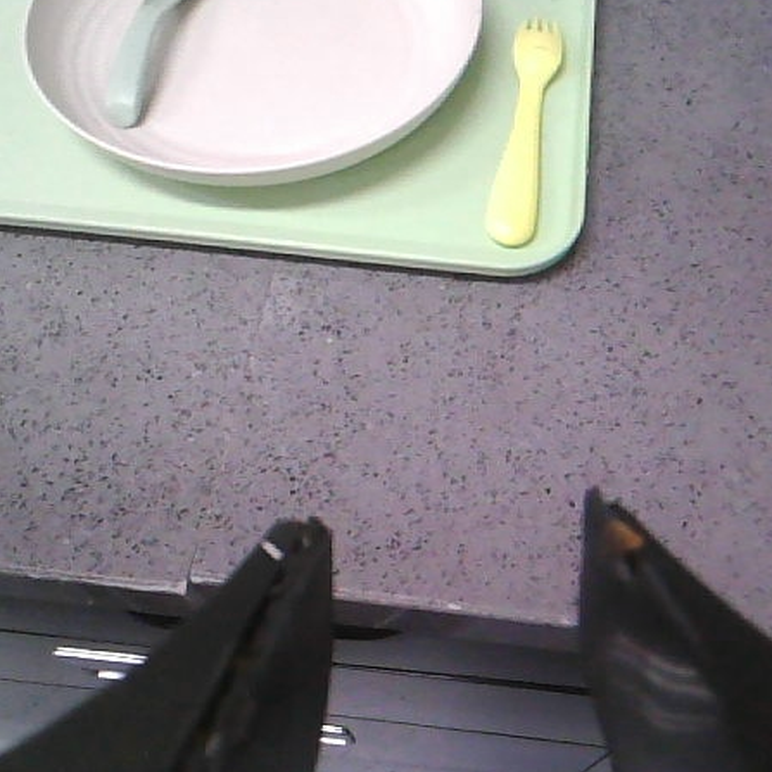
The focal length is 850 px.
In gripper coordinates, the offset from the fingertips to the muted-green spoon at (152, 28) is 151 mm left, 68 mm up and 371 mm forward.
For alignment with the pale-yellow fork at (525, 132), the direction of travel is right.
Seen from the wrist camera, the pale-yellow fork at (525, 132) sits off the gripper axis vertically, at 23 mm up.
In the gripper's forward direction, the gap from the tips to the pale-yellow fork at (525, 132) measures 322 mm.
